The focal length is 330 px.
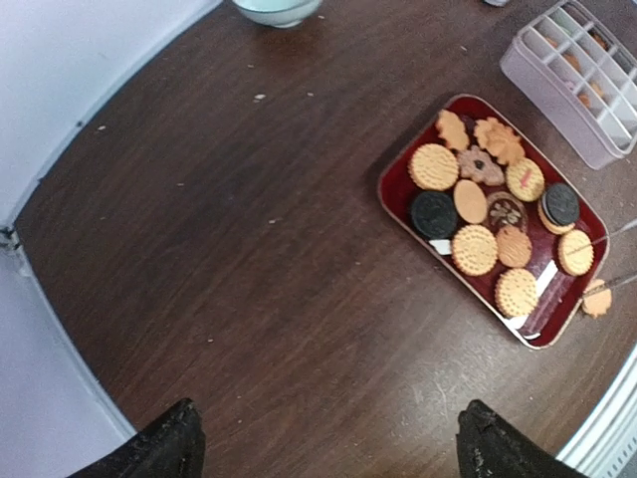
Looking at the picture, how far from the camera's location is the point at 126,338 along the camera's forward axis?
310 millimetres

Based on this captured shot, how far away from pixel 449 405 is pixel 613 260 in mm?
259

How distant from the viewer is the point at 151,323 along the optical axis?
0.311 metres

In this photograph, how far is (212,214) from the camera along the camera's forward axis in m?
0.322

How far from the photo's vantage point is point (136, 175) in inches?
13.11

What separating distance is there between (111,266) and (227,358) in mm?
168

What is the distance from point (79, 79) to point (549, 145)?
23.15 inches

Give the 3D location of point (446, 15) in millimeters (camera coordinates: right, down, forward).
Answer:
(155, -303, 344)

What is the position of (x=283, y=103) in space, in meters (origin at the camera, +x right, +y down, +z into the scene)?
(-0.047, -0.156, 0.334)

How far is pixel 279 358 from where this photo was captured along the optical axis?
302 mm

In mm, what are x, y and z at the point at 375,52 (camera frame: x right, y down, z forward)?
(56, -227, 339)

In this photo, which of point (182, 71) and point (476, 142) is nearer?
point (476, 142)

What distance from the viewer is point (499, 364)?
29.0 cm

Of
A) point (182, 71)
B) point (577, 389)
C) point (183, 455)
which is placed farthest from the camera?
point (182, 71)

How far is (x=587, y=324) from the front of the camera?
0.949ft

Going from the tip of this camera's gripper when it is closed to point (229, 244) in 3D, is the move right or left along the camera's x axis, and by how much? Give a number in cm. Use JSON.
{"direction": "left", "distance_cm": 9.6}

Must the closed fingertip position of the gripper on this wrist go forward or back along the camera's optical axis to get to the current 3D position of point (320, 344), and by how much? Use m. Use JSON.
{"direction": "forward", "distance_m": 0.209}

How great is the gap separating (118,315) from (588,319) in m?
0.519

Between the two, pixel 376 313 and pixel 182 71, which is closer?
pixel 376 313

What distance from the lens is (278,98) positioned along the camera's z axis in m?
0.336

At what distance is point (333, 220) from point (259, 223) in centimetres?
7.2

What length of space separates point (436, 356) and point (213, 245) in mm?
241

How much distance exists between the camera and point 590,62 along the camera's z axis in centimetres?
27.7

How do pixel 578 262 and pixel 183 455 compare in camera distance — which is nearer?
pixel 183 455

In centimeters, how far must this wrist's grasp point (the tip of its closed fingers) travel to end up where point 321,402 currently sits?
22.2

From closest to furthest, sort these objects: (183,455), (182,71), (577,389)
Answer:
(183,455)
(577,389)
(182,71)

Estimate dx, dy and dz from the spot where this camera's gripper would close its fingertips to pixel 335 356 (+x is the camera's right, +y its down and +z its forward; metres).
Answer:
(0.007, 0.046, 0.207)
